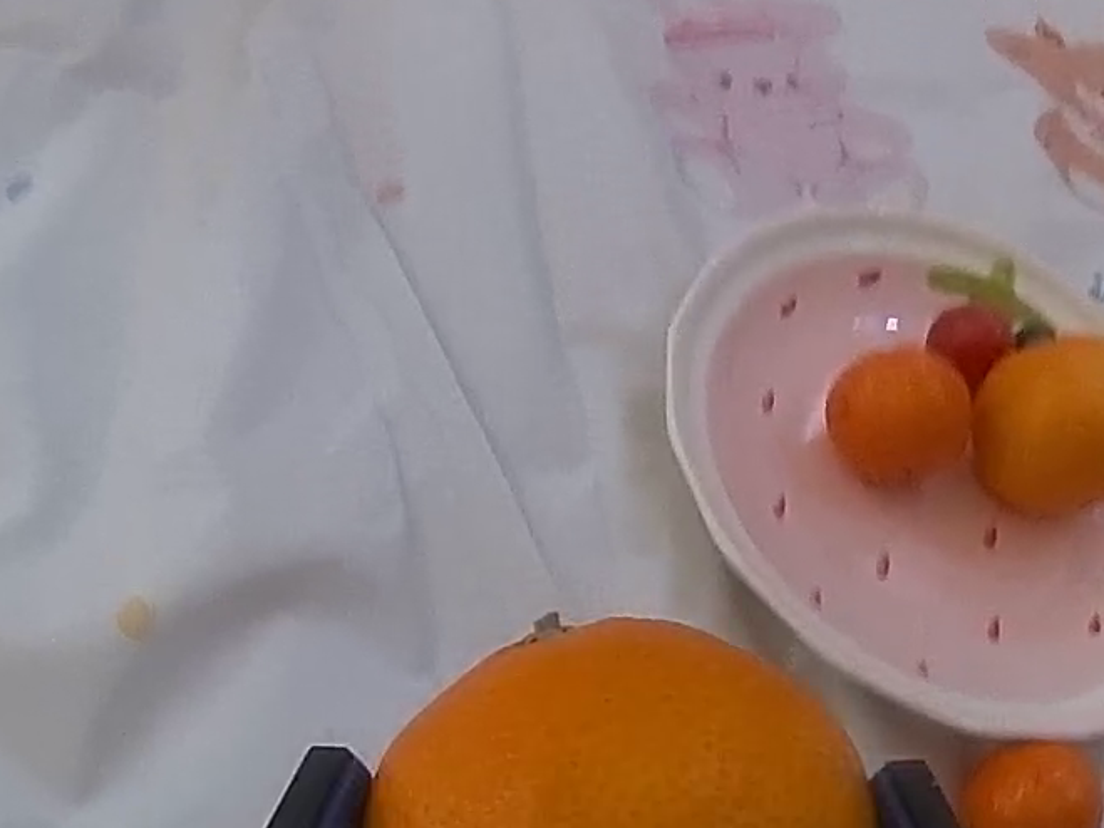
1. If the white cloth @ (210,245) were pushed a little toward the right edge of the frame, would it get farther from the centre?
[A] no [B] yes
[A] no
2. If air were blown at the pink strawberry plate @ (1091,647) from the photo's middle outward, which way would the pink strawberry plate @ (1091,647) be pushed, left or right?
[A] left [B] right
[B] right
